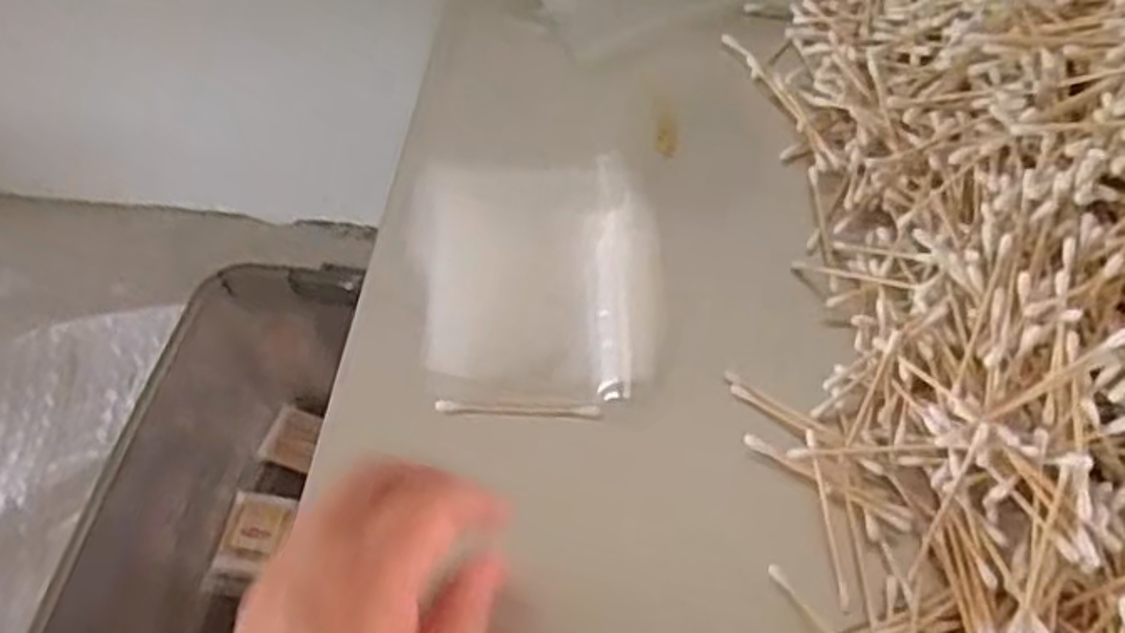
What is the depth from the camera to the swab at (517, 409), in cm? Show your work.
Opposite edges: (433, 407), (602, 412)
True size across the view ~ 7.4 cm
Size in the image = sqrt((602 - 433)**2 + (412 - 407)**2) = 169 px
Focal length ~ 960 px
Distance = focal length * true size / size in the image = 960 * 7.4 / 169 = 42.0 cm
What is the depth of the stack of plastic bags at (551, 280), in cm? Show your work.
Opposite edges: (564, 166), (566, 409)
True size across the view ~ 11.4 cm
Size in the image = sqrt((566 - 564)**2 + (409 - 166)**2) = 243 px
Distance = focal length * true size / size in the image = 960 * 11.4 / 243 = 45.0 cm
